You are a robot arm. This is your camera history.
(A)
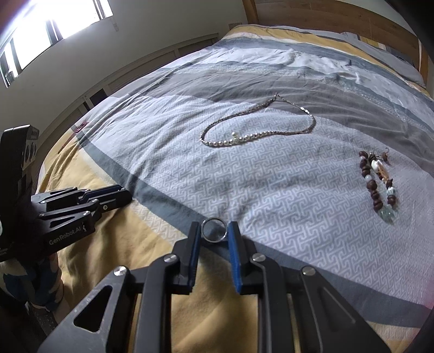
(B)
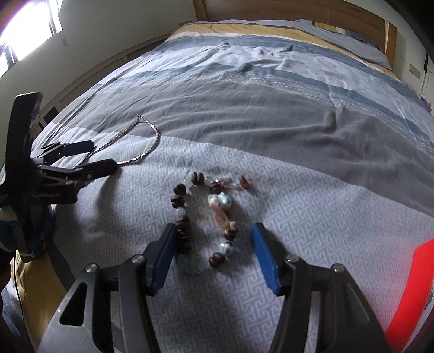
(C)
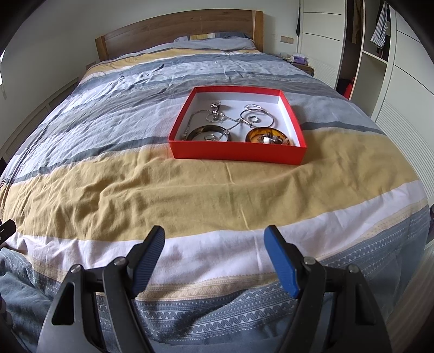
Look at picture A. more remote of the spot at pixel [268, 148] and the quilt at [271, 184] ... The spot at pixel [268, 148].
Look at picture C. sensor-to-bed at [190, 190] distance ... 208 mm.
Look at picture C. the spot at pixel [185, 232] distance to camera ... 174 mm.
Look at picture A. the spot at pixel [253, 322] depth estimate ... 77 mm.
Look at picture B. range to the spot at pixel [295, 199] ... 116 mm.
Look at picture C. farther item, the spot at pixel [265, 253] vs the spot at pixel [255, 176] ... The spot at pixel [255, 176].
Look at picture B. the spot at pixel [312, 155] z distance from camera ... 135 mm.
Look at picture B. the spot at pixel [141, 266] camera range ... 68 mm.
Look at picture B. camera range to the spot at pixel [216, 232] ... 111 mm.
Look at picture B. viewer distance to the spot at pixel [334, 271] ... 57 mm.
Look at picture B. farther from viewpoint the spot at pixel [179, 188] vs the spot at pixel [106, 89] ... The spot at pixel [106, 89].
